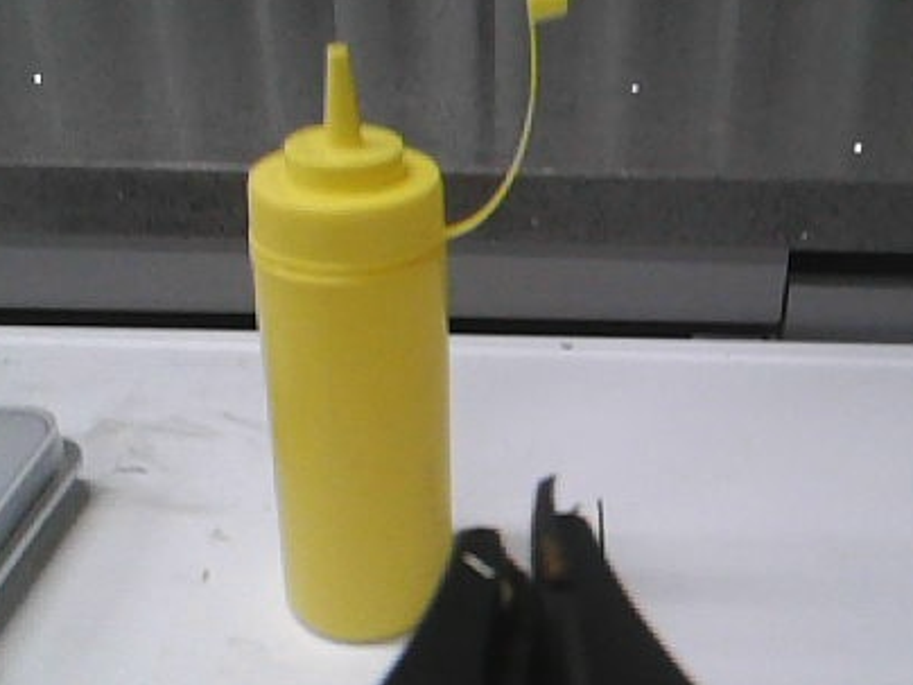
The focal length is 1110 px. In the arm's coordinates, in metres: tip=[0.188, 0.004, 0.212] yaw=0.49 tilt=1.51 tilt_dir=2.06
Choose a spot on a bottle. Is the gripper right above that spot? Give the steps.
Bottle: pixel (349, 419)
Spot straight below the gripper: below the picture
Offset right in the picture ≈ -0.060 m
Offset up in the picture ≈ 0.218 m
Picture right, in the arm's axes = (cos(yaw), sin(yaw)) = (cos(0.49), sin(0.49)) = (0.882, 0.471)
Picture up, in the arm's axes = (-sin(yaw), cos(yaw)) = (-0.471, 0.882)
Move = offset right × picture right + offset up × picture up = -0.060 × (0.882, 0.471) + 0.218 × (-0.471, 0.882) = (-0.156, 0.164) m
New position = tip + move = (0.188, 0.004) + (-0.156, 0.164) = (0.032, 0.168) m
Length of the move = √((-0.156)² + 0.164²) = 0.226 m
Lined up (within 0.02 m)? 0.226 ≥ 0.02, so no
